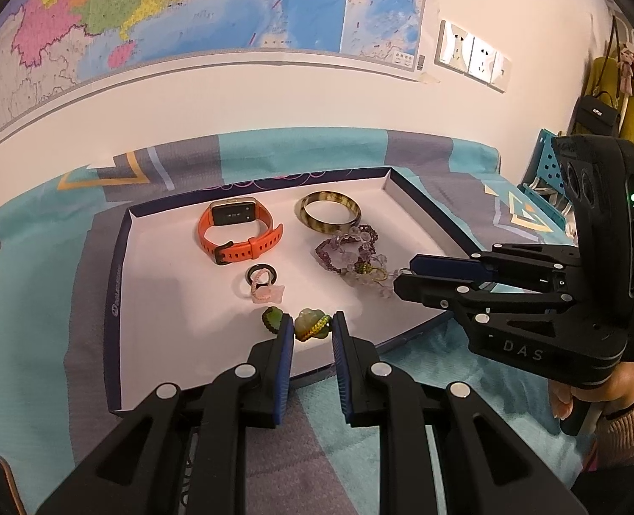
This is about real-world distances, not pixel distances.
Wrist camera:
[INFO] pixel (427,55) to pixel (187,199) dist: 41.5 centimeters
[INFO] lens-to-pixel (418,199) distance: 27.0 centimeters
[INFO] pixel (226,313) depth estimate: 17.1 centimeters
